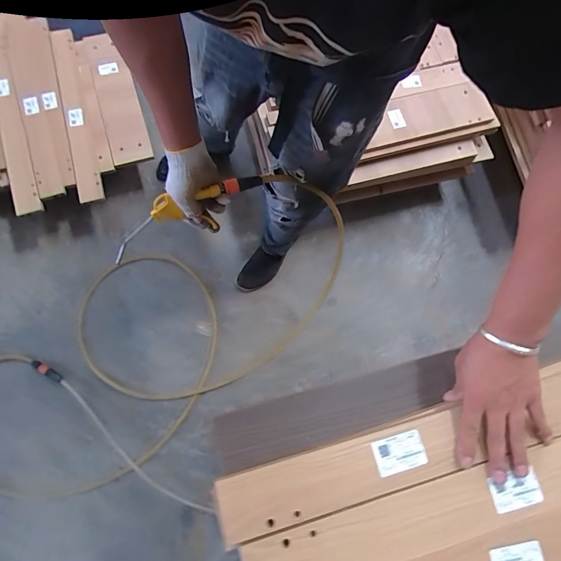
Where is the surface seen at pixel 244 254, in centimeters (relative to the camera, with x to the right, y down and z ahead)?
(-12.0, -8.7, 122.3)

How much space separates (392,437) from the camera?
449 mm

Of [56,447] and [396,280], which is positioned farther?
[396,280]

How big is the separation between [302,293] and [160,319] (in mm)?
460

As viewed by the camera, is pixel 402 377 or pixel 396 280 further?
pixel 396 280

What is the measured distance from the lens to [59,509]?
970 mm

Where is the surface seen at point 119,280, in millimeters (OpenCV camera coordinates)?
(-514, -1, 1166)

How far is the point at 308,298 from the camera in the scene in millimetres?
1187

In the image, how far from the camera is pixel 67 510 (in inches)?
38.01

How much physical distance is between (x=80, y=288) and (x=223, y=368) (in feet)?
1.72

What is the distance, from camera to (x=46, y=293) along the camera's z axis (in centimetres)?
114.0

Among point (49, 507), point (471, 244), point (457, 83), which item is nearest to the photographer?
point (49, 507)

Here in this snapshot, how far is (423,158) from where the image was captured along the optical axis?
1063mm

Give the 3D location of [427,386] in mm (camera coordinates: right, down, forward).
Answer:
(201, 146, 501)

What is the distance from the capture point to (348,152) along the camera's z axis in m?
0.66

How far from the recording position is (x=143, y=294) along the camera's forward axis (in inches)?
45.67

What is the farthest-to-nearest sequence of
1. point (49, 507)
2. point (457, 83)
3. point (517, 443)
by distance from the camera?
1. point (457, 83)
2. point (49, 507)
3. point (517, 443)

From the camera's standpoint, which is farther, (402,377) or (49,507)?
(49,507)

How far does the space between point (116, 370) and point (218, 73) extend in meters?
0.86

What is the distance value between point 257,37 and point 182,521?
113.5 centimetres

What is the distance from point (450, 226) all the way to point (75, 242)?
4.164ft

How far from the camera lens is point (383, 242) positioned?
4.126ft

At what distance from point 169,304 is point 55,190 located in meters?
0.47
